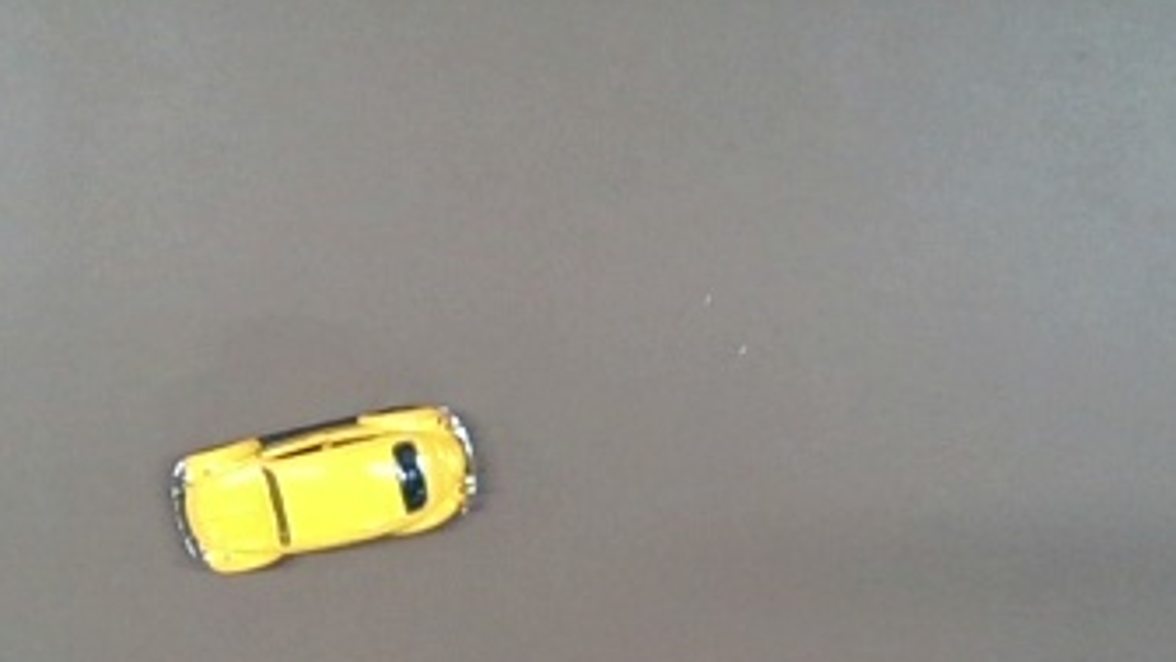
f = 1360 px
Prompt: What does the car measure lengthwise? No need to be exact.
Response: The longest visible dimension of the car is 11 centimetres.

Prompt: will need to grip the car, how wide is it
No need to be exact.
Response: The car is approximately 5 centimetres in width.

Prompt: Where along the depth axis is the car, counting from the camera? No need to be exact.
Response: The car lies at roughly 48 centimetres from the camera.

